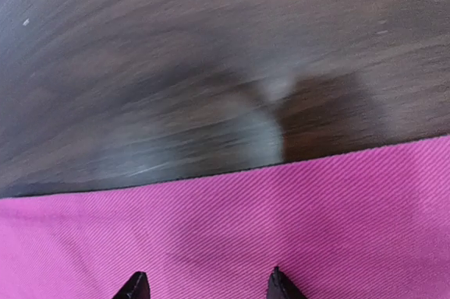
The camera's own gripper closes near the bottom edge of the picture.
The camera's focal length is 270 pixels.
1. If the jaws kept going straight ahead, would they pass within 1.2 inches of the pink-red cloth at pixel 353,225?
A) No
B) Yes
A
